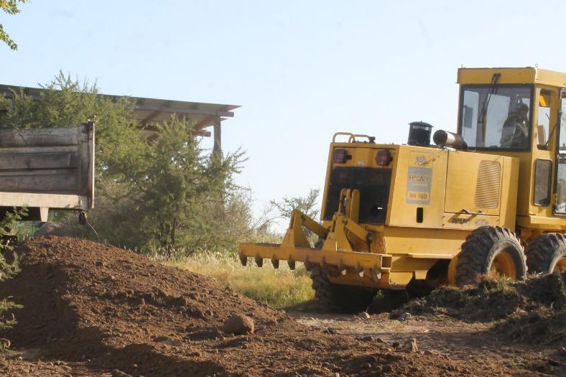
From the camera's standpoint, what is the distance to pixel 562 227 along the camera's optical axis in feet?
50.1

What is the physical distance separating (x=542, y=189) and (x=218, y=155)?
381 inches

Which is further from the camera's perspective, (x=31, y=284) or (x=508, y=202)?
(x=508, y=202)

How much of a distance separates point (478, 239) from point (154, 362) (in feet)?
19.7

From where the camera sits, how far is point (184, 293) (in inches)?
472

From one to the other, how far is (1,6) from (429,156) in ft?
21.5

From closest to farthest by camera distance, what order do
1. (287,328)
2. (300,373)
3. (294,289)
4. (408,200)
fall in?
(300,373) → (287,328) → (408,200) → (294,289)

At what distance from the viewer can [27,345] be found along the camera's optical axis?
10623 millimetres

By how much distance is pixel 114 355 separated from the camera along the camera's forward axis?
30.8 ft

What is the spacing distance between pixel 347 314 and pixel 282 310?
111 centimetres

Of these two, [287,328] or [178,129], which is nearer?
[287,328]

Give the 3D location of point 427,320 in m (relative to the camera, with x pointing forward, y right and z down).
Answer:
(12.39, 1.80, 1.66)

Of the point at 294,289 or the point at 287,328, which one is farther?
the point at 294,289

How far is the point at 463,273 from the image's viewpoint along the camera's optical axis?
1342 cm

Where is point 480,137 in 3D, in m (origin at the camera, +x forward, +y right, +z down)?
(14.67, 2.90, -0.74)

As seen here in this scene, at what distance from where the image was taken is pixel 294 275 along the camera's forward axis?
1775 centimetres

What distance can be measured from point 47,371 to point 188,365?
4.76 feet

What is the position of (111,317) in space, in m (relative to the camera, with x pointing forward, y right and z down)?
(10.92, -1.92, 1.44)

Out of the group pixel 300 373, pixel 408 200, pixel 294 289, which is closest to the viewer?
pixel 300 373

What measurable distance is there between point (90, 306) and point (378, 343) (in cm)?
355

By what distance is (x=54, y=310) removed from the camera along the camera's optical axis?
445 inches

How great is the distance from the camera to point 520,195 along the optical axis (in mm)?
14723

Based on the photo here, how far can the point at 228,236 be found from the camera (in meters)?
22.7
